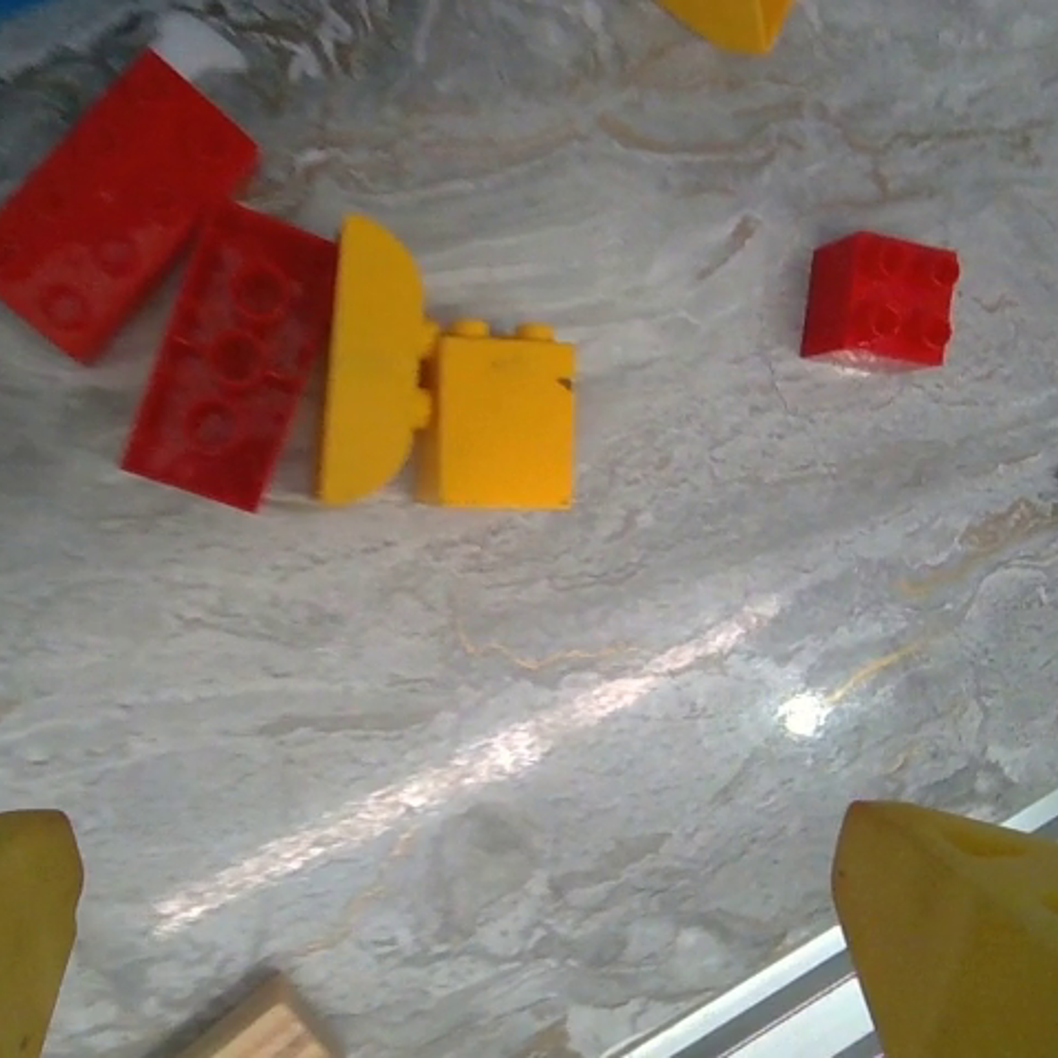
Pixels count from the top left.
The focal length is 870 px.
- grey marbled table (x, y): 389,706
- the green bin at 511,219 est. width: not in the image
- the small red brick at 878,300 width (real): 37 mm
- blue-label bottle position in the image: not visible
